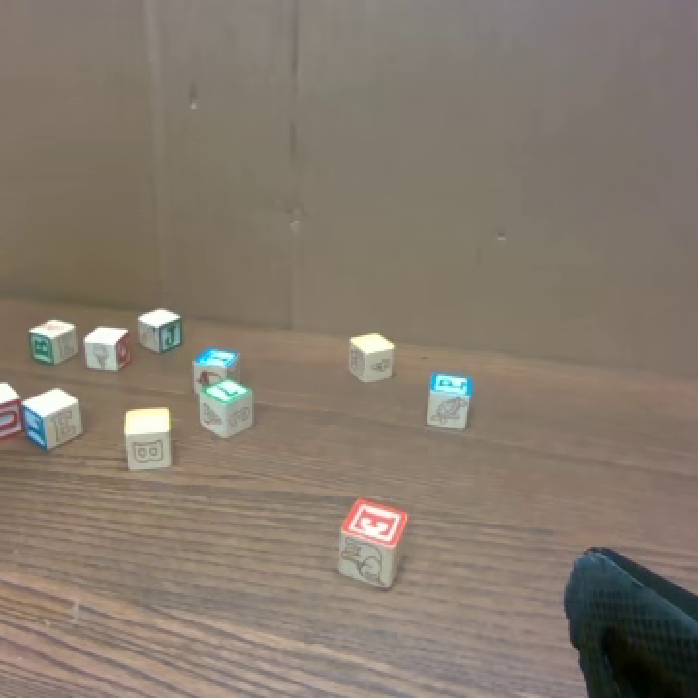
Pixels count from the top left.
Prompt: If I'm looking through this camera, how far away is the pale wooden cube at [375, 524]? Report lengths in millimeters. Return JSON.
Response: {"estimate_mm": 335}

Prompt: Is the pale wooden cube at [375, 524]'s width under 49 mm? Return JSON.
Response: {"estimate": true}

